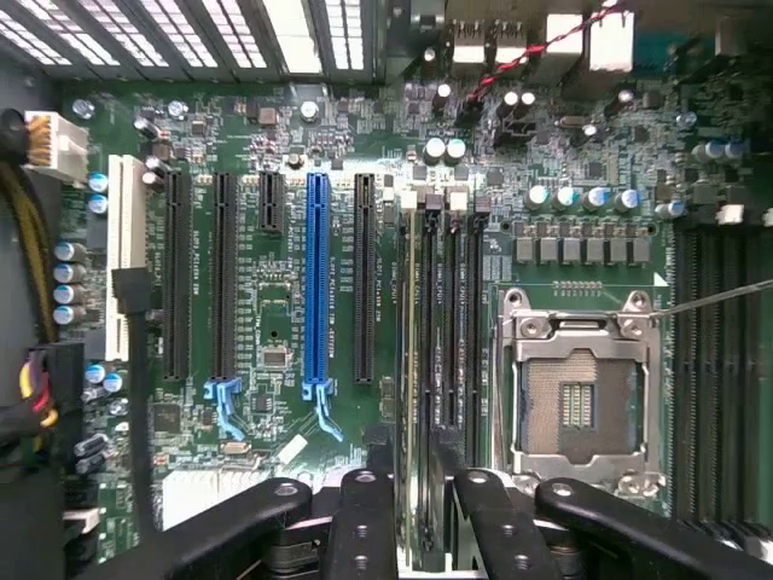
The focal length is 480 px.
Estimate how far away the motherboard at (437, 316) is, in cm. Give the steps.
Physical size ≈ 30.9 cm
Edges: (59, 321), (761, 313)
Size in the image = √((761 − 59)² + (321 − 313)²) = 702 px
Depth = focal length × physical size ÷ size in the image = 480 × 30.9 ÷ 702 = 21.1 cm
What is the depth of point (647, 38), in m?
0.201
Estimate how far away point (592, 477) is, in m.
0.207
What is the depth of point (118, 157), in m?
0.194
